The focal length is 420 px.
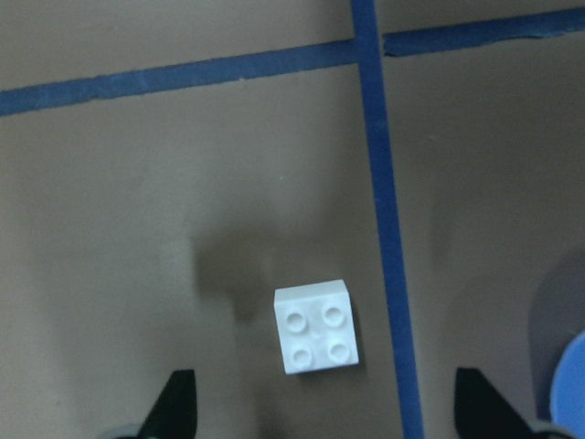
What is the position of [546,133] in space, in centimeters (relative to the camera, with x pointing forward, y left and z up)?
(17.9, -10.6, 3.7)

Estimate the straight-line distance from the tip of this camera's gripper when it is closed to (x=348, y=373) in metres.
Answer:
0.04

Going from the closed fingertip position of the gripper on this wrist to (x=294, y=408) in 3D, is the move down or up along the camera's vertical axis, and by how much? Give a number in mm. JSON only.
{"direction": "down", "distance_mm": 28}

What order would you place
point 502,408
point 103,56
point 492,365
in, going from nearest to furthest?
1. point 502,408
2. point 103,56
3. point 492,365

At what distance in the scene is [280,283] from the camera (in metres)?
0.19

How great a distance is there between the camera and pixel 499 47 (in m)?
0.17

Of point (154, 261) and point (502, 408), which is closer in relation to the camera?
point (502, 408)

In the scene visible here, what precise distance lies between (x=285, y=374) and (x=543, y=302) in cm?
12.0

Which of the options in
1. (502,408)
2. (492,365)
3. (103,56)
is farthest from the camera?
(492,365)

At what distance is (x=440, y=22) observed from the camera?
0.17 m

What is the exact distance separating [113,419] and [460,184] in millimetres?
187

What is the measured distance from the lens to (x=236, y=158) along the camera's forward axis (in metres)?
0.18

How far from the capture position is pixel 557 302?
0.616 feet

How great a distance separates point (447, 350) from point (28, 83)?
0.21 meters

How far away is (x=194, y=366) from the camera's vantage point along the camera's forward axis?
0.19 m

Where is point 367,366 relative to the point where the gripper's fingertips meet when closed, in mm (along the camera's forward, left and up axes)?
(31, -20, -8)

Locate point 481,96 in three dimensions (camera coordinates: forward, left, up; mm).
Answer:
(177, -77, 51)

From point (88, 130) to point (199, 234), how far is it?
0.06 metres

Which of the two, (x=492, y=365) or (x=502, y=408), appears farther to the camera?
(x=492, y=365)

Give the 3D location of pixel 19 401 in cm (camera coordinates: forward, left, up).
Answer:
(19.0, 12.5, -8.3)

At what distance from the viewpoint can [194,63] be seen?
0.17m

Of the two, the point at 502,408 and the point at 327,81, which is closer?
the point at 502,408

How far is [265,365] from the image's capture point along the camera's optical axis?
19.1 cm

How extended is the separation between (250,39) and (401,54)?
0.06 metres

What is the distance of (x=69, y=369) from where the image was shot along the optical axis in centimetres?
18.9

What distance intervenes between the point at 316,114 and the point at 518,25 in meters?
0.09

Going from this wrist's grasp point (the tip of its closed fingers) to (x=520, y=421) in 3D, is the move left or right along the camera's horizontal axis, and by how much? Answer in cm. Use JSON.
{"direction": "right", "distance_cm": 4.7}
